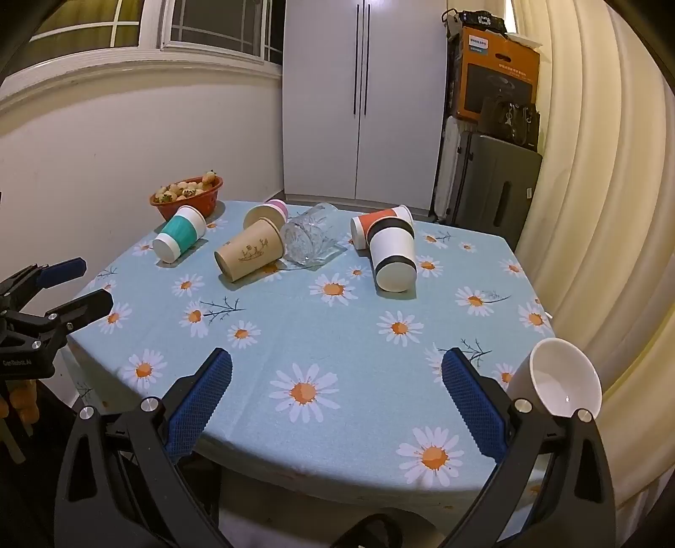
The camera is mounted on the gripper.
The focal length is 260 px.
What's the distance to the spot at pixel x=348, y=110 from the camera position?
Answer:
Approximately 1.318 m.
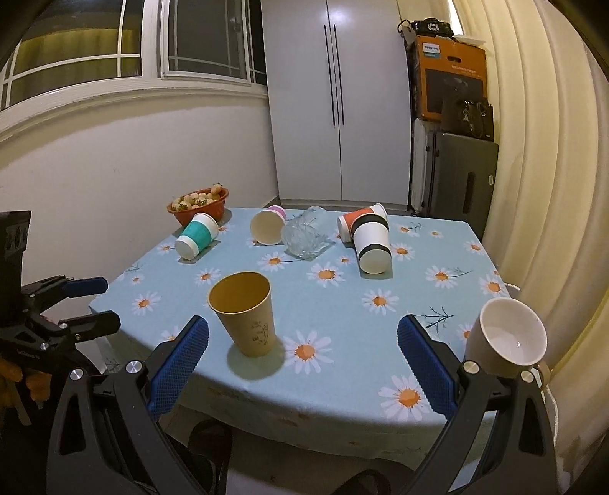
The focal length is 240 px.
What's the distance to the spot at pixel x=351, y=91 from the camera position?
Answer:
Approximately 1.315 m.
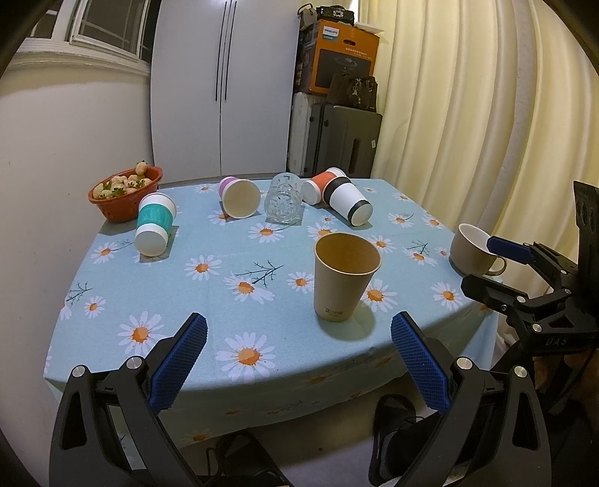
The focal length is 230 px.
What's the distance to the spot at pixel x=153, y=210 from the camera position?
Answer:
Approximately 0.311 m.
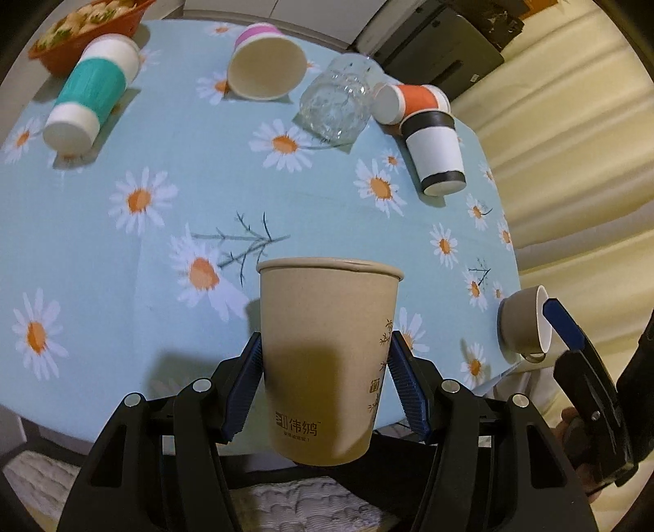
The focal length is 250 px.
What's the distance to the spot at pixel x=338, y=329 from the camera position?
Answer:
Approximately 0.089 m.
